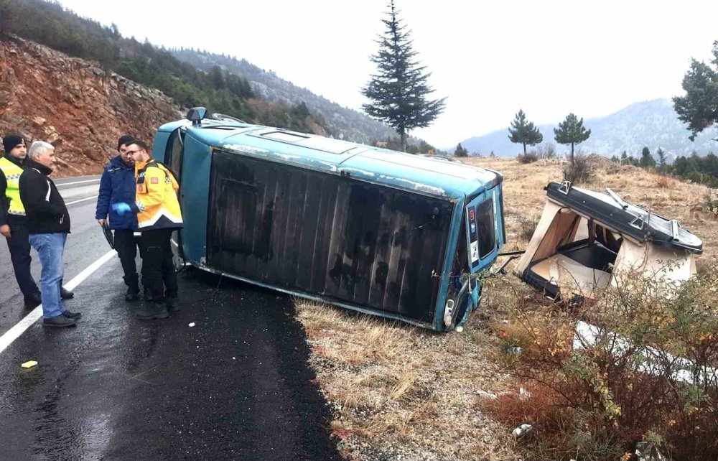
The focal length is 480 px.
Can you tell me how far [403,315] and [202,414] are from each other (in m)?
2.28

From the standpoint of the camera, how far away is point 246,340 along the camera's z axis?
444cm

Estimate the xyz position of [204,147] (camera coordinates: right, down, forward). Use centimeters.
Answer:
(-170, -91, 525)

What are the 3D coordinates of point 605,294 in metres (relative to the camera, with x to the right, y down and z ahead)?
(1.73, 0.45, 3.35)

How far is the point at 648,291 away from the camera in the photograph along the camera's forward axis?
333cm

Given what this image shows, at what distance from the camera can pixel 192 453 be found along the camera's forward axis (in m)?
2.91

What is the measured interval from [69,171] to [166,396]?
62.9 feet

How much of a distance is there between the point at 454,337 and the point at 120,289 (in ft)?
12.5

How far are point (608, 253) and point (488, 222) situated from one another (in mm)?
2591

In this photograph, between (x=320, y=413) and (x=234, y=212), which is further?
(x=234, y=212)

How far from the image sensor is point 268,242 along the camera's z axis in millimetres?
5207

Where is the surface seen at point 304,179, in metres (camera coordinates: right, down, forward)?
(-0.58, -0.53, 5.01)

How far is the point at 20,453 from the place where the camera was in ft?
9.19

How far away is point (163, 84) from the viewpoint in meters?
29.3

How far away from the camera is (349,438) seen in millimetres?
3166

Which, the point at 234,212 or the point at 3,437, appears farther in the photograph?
the point at 234,212

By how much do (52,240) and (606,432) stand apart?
4.70m

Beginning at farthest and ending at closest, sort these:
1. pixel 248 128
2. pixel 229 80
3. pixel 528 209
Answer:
pixel 229 80
pixel 528 209
pixel 248 128

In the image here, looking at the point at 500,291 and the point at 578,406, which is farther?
the point at 500,291

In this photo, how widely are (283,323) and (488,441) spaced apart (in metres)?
2.32

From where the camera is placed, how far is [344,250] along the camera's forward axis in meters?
4.98

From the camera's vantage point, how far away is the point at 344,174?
15.9ft

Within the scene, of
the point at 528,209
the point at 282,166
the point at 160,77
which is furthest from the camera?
the point at 160,77
